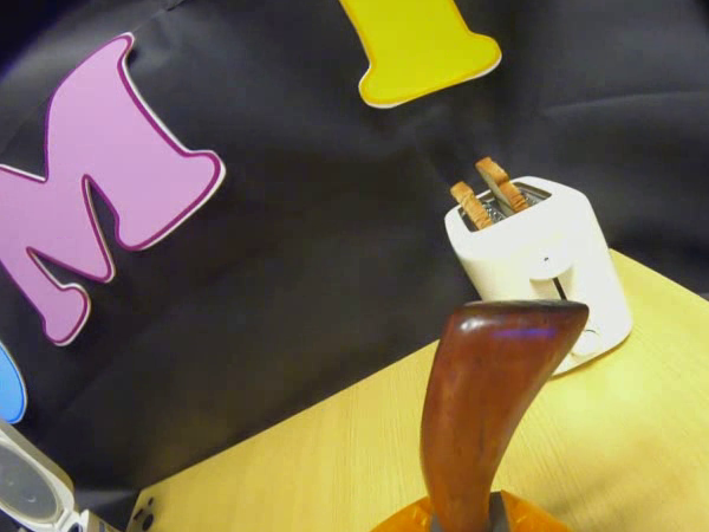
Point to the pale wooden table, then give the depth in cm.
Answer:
(702,454), 13.8 cm

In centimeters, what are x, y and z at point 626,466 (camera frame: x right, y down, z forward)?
(18.2, 15.4, 17.4)

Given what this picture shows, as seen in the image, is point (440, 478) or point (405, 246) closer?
point (440, 478)

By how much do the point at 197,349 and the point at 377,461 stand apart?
288 mm

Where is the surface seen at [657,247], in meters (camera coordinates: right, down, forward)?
(0.400, -0.049, 0.392)

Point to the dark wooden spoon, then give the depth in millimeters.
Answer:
(483, 407), 77 millimeters

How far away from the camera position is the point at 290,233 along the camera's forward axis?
42.2 centimetres

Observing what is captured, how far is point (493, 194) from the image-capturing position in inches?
14.86

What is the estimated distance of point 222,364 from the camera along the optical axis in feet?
1.618

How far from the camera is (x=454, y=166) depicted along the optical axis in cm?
40.9

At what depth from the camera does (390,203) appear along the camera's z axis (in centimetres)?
42.2

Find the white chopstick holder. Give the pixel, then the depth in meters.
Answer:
(537, 253), 0.256 meters

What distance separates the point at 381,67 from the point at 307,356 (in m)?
0.413

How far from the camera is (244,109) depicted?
34.8cm

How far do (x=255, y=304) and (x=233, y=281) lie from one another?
44 mm

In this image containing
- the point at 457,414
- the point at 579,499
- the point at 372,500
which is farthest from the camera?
the point at 372,500

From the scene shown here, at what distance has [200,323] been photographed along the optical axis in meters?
0.455

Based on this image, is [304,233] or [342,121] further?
[304,233]

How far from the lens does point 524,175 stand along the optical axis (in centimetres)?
41.5

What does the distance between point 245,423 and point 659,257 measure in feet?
2.302
